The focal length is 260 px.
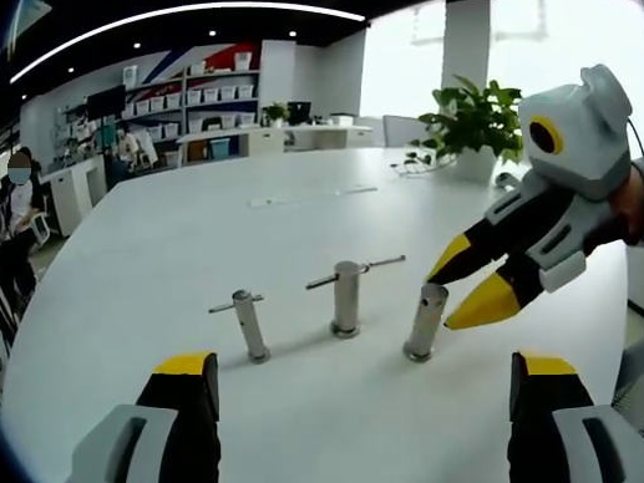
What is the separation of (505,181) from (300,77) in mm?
5510

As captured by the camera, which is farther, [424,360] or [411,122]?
[411,122]

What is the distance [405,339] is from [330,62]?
606.1cm

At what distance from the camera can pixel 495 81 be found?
0.601 meters

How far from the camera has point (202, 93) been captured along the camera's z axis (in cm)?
400.4

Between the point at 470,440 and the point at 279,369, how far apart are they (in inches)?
5.82

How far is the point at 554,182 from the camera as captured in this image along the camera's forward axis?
127mm

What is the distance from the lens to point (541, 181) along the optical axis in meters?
0.141

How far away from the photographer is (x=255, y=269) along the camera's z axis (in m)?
0.306

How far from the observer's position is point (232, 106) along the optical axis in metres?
4.435

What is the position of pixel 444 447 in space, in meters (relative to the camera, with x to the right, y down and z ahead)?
(0.072, 0.133, 0.116)

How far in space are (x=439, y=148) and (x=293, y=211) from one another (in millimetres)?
538

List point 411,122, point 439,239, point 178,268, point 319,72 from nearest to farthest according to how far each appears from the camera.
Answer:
point 178,268, point 439,239, point 411,122, point 319,72

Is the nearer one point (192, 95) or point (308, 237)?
point (308, 237)

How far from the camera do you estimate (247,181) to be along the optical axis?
0.673 m

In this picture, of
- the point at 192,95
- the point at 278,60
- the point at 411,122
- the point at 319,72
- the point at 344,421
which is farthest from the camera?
the point at 319,72

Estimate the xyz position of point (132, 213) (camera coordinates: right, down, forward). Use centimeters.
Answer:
(-43.7, -6.2, 48.8)

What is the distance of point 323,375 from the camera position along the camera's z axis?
0.179 m

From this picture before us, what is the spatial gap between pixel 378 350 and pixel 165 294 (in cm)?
23.4

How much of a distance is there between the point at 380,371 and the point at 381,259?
167 millimetres

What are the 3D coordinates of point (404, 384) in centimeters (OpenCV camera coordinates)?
(5.7, 10.6, 16.7)

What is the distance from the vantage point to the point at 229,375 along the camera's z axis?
6.91 inches

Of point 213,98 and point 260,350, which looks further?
point 213,98
